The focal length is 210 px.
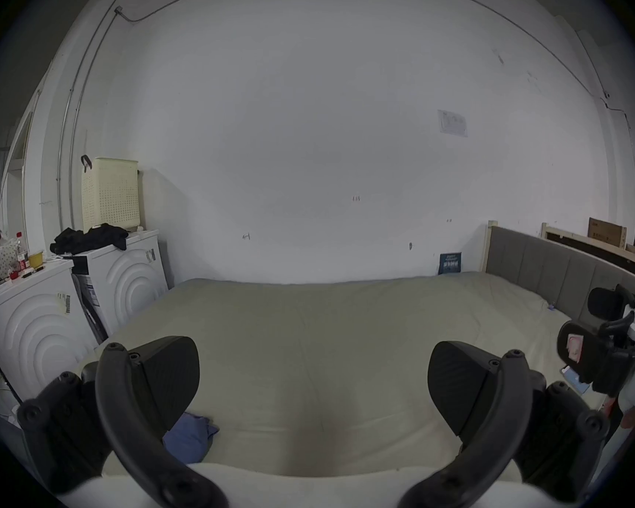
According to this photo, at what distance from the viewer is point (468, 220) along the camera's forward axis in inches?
44.84

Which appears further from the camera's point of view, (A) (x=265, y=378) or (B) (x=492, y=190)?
(B) (x=492, y=190)

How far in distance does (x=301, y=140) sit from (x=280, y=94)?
1.055ft

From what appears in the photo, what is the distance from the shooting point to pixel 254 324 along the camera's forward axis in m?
0.766

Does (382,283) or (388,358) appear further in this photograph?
(382,283)

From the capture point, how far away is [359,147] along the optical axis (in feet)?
3.435

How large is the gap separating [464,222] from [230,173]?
1.492m

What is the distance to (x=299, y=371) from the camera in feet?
1.769

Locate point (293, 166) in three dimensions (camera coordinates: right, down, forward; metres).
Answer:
(-0.130, -0.479, 1.082)

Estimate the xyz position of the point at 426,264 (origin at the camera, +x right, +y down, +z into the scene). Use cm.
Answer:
(69.4, 7.2, 121.9)

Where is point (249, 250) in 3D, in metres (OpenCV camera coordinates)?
(-0.404, -0.018, 1.214)

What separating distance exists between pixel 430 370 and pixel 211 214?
131.8 cm

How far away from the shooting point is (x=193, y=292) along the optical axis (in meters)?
1.004

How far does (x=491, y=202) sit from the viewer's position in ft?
3.601

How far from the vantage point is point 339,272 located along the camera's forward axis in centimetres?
123.5

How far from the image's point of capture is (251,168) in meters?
1.086

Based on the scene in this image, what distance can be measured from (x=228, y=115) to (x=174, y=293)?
42.47 inches

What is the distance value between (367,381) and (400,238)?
0.889m

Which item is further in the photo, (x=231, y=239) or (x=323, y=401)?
(x=231, y=239)

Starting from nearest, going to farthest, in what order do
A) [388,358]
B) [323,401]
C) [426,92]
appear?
[323,401], [388,358], [426,92]

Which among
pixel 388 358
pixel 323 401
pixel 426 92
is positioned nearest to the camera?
pixel 323 401

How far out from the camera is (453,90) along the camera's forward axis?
0.903 metres

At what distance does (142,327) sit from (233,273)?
2.189 feet
